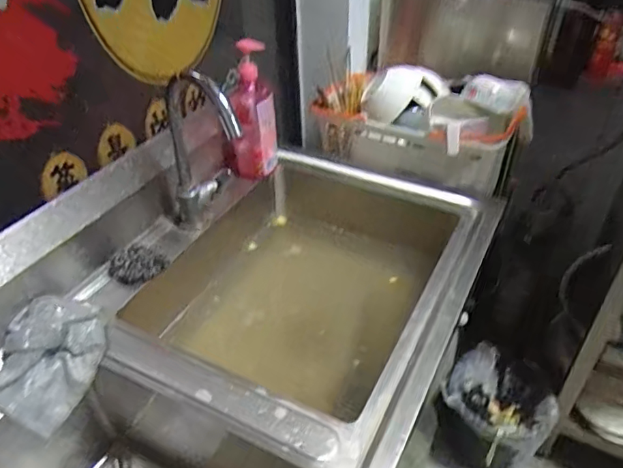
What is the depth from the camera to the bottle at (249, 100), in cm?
103.3
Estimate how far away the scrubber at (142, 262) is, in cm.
84.9
